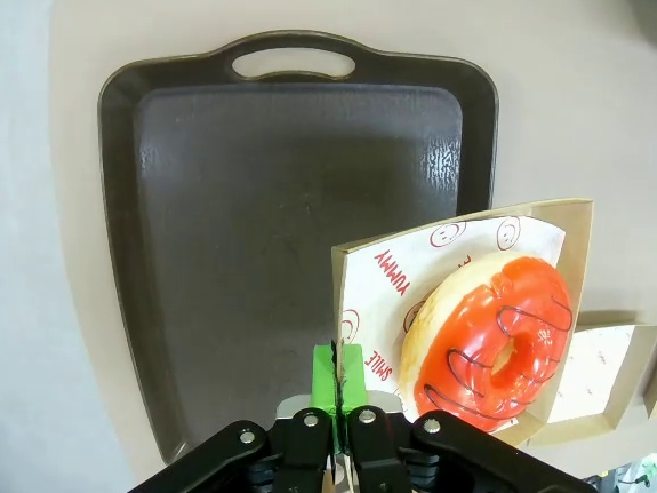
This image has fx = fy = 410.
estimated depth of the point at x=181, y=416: 0.371 m
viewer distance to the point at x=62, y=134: 0.286 m
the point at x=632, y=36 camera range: 0.265 m
